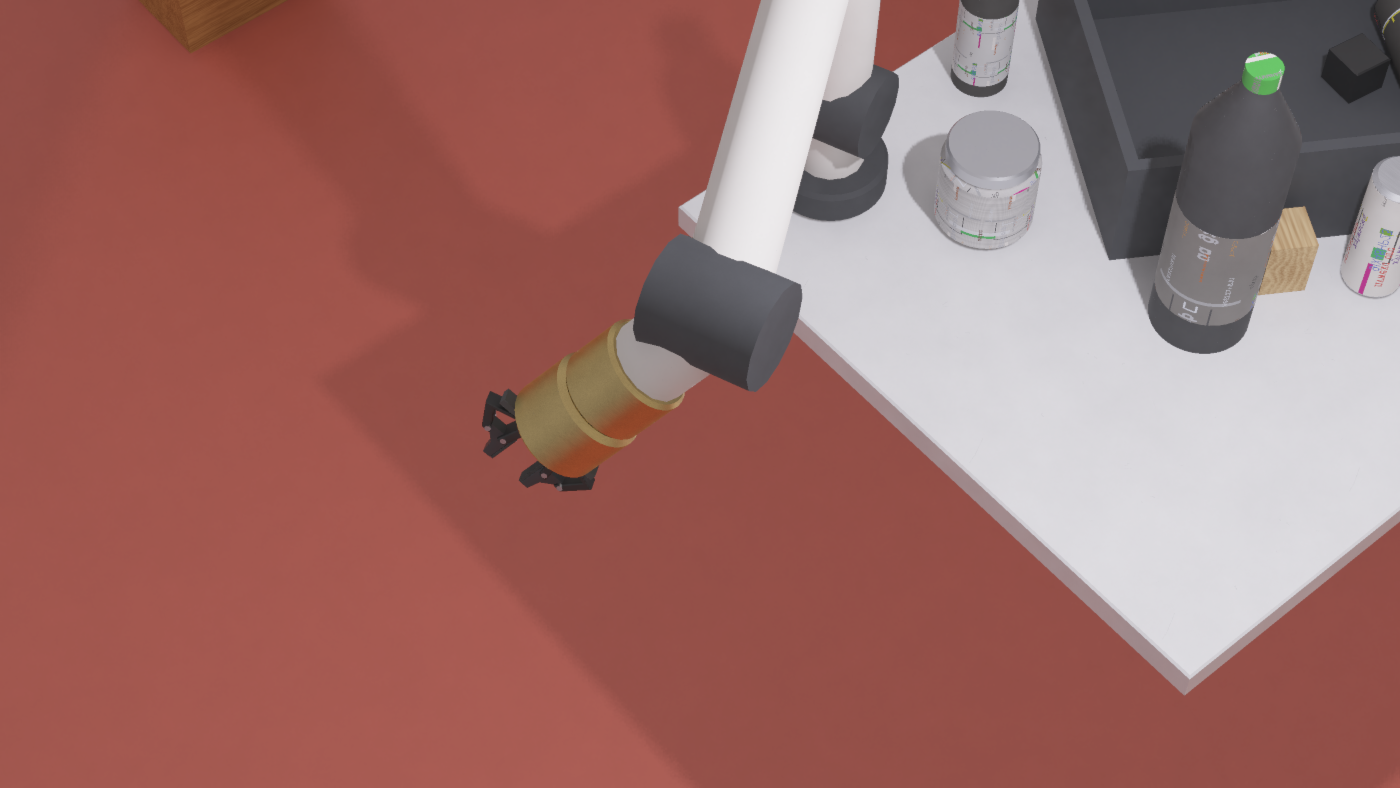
The estimated depth of the bottle at (1226, 212) from the camera is 2.0 m.
Checking pixel (1100, 781) against the block at (1290, 254), the farther from the camera turns out to be pixel (1100, 781).
In camera coordinates, the cube at (1355, 68) has a depth of 2.3 m.
The estimated depth of the jar at (988, 179) from the camera is 2.2 m.
The camera sees pixel (1096, 39) at a depth of 2.2 m.
The depth of pixel (1140, 47) is 2.4 m.
